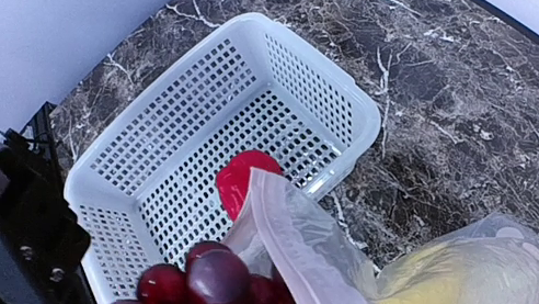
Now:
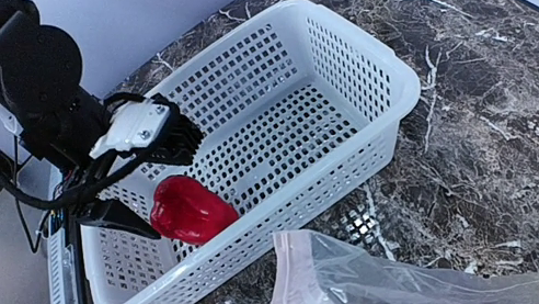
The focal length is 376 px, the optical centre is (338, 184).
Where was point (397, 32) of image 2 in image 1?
[348, 32]
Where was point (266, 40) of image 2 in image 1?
[226, 54]
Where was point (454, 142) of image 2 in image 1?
[407, 147]
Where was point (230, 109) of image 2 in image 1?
[197, 121]
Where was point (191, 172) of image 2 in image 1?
[167, 185]
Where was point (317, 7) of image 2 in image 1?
[274, 24]
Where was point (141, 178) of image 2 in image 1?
[120, 196]
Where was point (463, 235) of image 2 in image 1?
[421, 233]
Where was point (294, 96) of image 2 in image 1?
[255, 104]
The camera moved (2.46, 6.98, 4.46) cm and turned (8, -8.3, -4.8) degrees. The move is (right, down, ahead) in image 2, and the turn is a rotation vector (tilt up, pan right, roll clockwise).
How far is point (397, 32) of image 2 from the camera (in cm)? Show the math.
In image 1: (348, 32)
Lens distortion: too large to triangulate
Depth by eye ≈ 49.4 cm
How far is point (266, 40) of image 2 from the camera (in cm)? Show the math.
In image 1: (226, 54)
Lens distortion: too large to triangulate
Depth by eye ≈ 44.6 cm
